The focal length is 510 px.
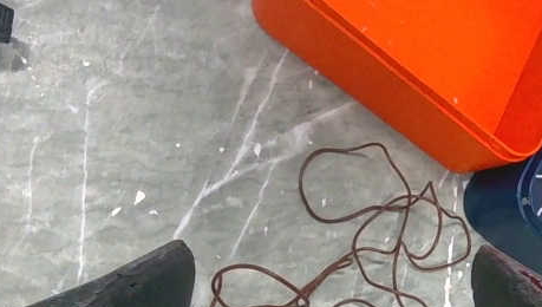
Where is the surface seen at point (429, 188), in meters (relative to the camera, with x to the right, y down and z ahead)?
(0.102, 0.022, 0.320)

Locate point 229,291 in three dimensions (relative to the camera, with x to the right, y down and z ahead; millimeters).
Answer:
(-22, 74, 274)

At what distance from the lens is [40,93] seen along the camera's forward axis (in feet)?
0.878

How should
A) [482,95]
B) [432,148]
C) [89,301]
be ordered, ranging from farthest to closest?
[482,95] → [432,148] → [89,301]

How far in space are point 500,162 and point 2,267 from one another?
26.2 cm

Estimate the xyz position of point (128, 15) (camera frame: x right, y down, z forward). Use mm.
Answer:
(-73, -71, 286)

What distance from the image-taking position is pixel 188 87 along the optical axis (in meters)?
0.288

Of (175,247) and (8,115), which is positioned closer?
(175,247)

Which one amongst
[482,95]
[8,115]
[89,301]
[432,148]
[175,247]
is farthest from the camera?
[482,95]

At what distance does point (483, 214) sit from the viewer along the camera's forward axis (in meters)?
0.305

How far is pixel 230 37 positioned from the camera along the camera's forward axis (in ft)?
0.986

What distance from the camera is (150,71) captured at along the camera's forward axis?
284mm

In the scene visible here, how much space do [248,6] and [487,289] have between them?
0.229 metres

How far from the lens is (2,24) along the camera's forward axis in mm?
247

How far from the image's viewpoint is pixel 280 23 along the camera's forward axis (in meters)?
0.289

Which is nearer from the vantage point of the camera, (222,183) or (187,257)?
(187,257)

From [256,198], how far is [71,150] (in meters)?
0.095

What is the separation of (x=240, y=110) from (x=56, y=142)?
9.3 centimetres

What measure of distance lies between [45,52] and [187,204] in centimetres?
10.0

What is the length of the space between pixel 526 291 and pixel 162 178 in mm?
210

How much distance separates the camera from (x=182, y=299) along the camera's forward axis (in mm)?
143

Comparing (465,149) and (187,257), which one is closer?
(187,257)

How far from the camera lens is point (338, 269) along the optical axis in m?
0.292
